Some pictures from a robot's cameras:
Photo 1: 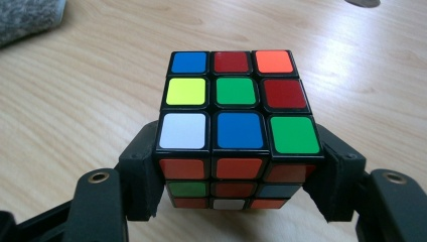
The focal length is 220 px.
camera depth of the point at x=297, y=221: 12.1 cm
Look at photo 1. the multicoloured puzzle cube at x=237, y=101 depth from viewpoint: 8.0 cm
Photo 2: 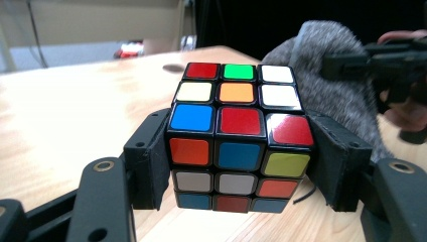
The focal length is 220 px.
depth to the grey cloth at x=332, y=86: 22.0 cm
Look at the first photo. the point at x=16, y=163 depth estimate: 13.0 cm
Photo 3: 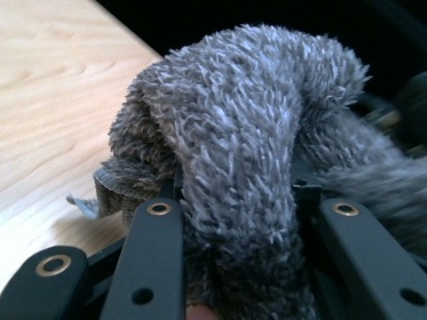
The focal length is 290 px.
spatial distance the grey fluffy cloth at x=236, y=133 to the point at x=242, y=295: 4.4 cm
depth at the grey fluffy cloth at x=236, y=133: 7.9 cm
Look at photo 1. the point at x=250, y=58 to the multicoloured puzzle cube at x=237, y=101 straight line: 2.4 cm
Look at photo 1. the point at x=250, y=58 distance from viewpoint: 9.3 cm
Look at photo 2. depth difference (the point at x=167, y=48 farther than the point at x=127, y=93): 154.4 cm
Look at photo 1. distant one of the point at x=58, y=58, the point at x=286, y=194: The point at x=58, y=58
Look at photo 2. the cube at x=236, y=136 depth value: 7.9 cm
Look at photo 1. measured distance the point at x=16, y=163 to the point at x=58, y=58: 9.3 cm
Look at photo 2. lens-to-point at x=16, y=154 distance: 22.2 cm
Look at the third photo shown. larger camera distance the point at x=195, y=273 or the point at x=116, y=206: The point at x=116, y=206
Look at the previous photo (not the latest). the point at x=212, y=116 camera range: 8.5 cm
